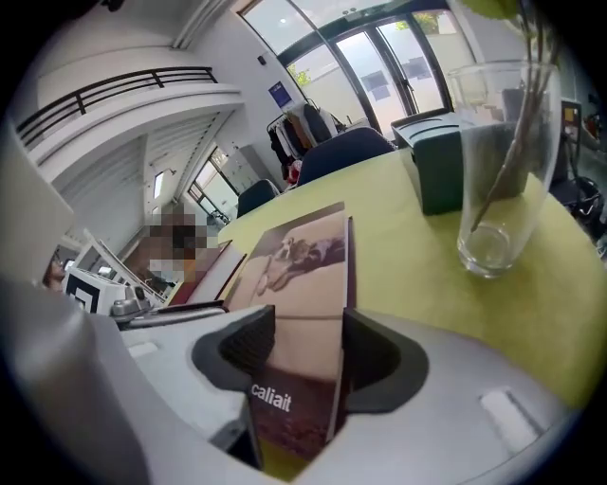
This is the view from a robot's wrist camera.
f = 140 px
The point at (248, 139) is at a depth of 274.8 cm.
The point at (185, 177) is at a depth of 384.0 cm.
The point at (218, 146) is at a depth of 299.6 cm.
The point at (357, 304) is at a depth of 11.9 cm.
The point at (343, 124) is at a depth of 199.5 cm.
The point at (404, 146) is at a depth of 16.4 cm.
